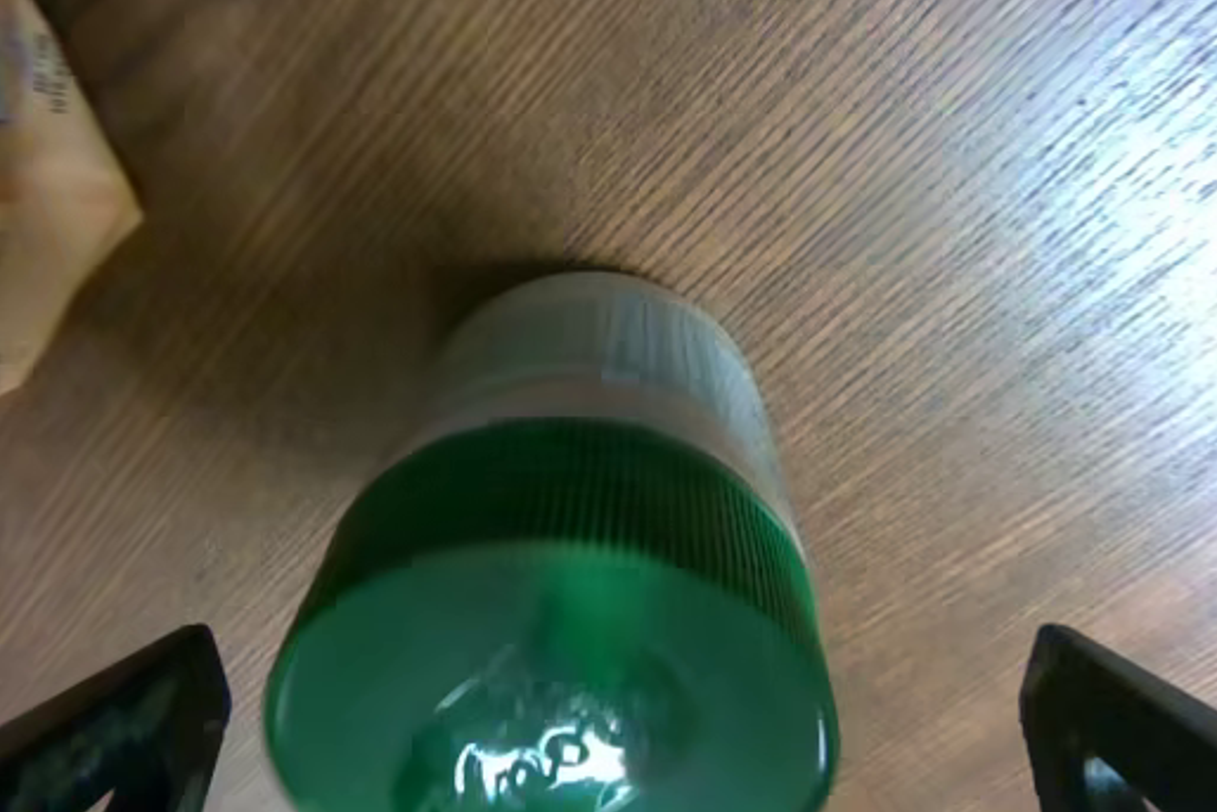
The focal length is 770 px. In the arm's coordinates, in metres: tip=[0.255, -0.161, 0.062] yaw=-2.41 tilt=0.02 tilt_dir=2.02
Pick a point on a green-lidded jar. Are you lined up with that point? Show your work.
Green-lidded jar: at (552, 659)
Going straight down, the gripper lands at: (630, 667)
Error right in the image ≈ -0.008 m
Error up in the image ≈ 0.012 m
Image right, in the arm's axes = (cos(yaw), sin(yaw)) = (cos(-2.41), sin(-2.41)) = (-0.744, -0.668)
Image up, in the arm's axes = (-sin(yaw), cos(yaw)) = (0.668, -0.744)
Move = error right × image right + error up × image up = -0.008 × (-0.744, -0.668) + 0.012 × (0.668, -0.744) = (0.014, -0.004) m
Target = tip + move = (0.255, -0.161) + (0.014, -0.004) = (0.269, -0.165) m
Length of the move = √(0.014² + (-0.004)²) = 0.015 m
Lined up (within 0.02 m)? 0.015 < 0.02, so yes
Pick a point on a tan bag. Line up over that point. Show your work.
Tan bag: at (10, 211)
Going straight down, the gripper lands at: (630, 667)
Error right in the image ≈ -0.097 m
Error up in the image ≈ 0.044 m
Image right, in the arm's axes = (cos(yaw), sin(yaw)) = (cos(-2.41), sin(-2.41)) = (-0.744, -0.668)
Image up, in the arm's axes = (-sin(yaw), cos(yaw)) = (0.668, -0.744)
Move = error right × image right + error up × image up = -0.097 × (-0.744, -0.668) + 0.044 × (0.668, -0.744) = (0.102, 0.032) m
Target = tip + move = (0.255, -0.161) + (0.102, 0.032) = (0.357, -0.129) m
Length of the move = √(0.102² + 0.032²) = 0.107 m
Lined up before moving (within 0.02 m)? 0.107 ≥ 0.02, so no
